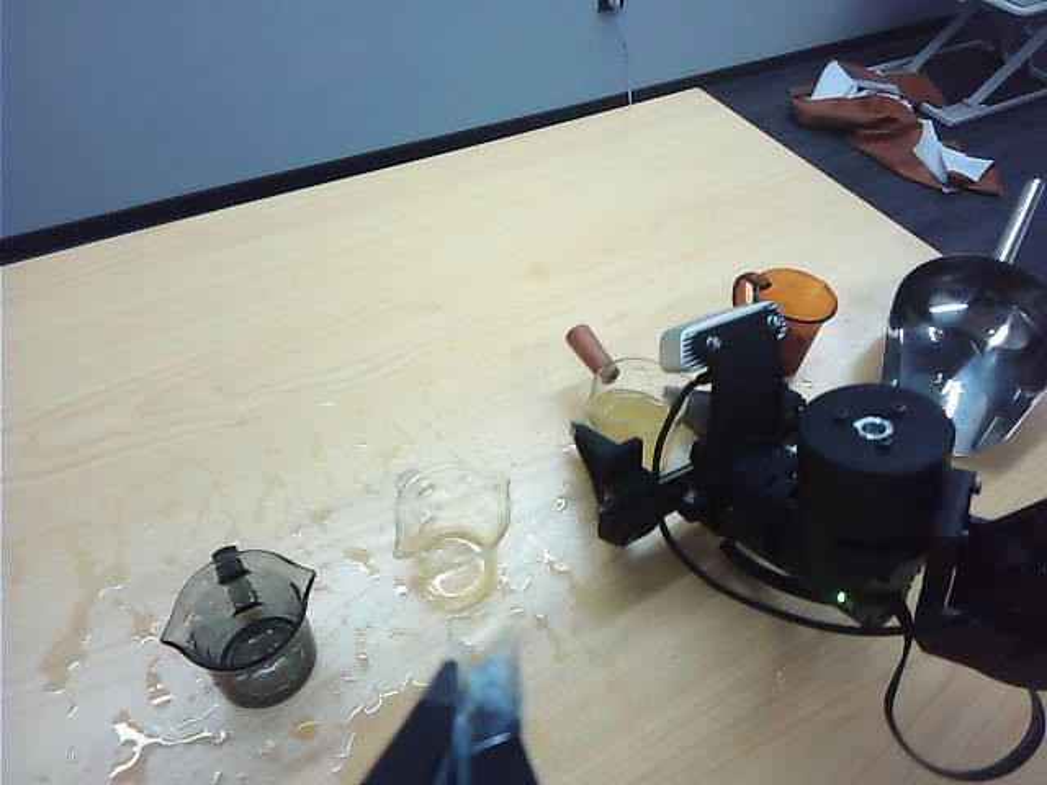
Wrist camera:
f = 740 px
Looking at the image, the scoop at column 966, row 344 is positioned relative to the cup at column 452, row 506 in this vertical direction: up.
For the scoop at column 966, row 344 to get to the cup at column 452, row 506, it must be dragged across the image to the left.
